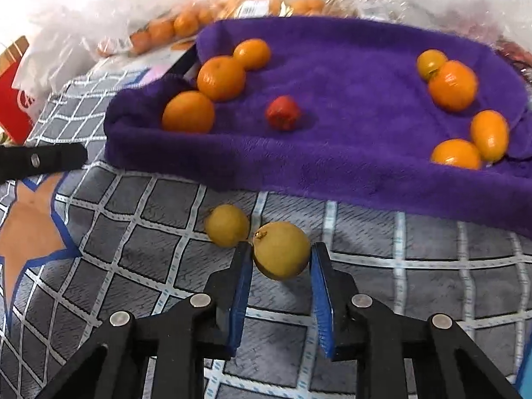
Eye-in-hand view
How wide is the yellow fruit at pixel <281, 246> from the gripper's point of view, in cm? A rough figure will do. Measured across, the yellow fruit at pixel <281, 246> comes to 2 centimeters.
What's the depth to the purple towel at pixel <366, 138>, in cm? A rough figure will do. The purple towel at pixel <366, 138> lies at roughly 18 centimeters from the camera.
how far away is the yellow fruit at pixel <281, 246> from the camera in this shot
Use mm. The camera is separated from the yellow fruit at pixel <281, 246> by 104 millimeters.
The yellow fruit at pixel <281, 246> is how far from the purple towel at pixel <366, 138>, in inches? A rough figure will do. The real-world distance between the purple towel at pixel <366, 138> and the yellow fruit at pixel <281, 246> is approximately 4 inches.
